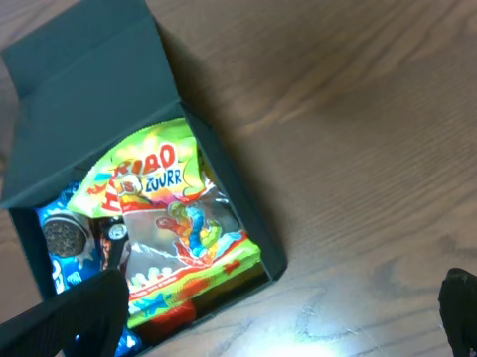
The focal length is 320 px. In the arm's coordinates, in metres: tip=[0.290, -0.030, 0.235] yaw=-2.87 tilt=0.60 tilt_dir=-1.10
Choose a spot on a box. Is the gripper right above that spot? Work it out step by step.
Box: at (89, 68)
Going straight down, the gripper lands at: (314, 248)
Gap right in the picture ≈ -0.262 m
Gap up in the picture ≈ 0.207 m
Picture right, in the arm's axes = (cos(yaw), sin(yaw)) = (cos(-2.87), sin(-2.87)) = (-0.963, -0.268)
Picture up, in the arm's axes = (-sin(yaw), cos(yaw)) = (0.268, -0.963)
Move = gap right × picture right + gap up × picture up = -0.262 × (-0.963, -0.268) + 0.207 × (0.268, -0.963) = (0.308, -0.129) m
Target = tip + move = (0.290, -0.030) + (0.308, -0.129) = (0.598, -0.159) m
Distance to move = √(0.308² + (-0.129)²) = 0.334 m
Lined up (within 0.02 m)? 0.334 ≥ 0.02, so no
